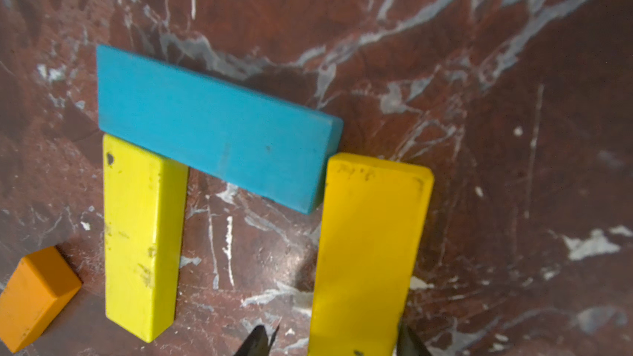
Query: In the wrist camera image, what side-to-side and up-down translation aligns the tool tip with the outer yellow block @ (376, 197)?
Result: 1.3 centimetres to the right and 5.5 centimetres up, then it's aligned.
Query: Distance and direction, both horizontal and vertical, from the gripper's aim to the blue block @ (260, 142)?
Result: Go 2.2 centimetres to the left and 6.6 centimetres up.
Query: Where's the orange block @ (43, 283) relative to the claw, left or right?
Result: The orange block @ (43, 283)? left.
